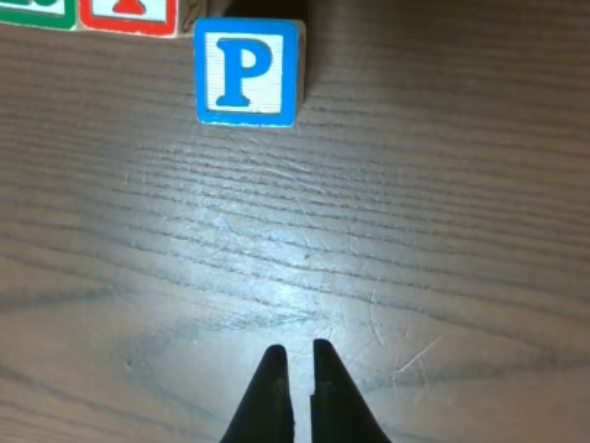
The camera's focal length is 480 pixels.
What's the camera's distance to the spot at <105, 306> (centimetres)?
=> around 21.1 cm
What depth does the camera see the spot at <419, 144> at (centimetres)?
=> around 16.8 cm
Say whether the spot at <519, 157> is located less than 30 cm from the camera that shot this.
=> yes
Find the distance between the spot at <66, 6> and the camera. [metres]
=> around 0.133 m
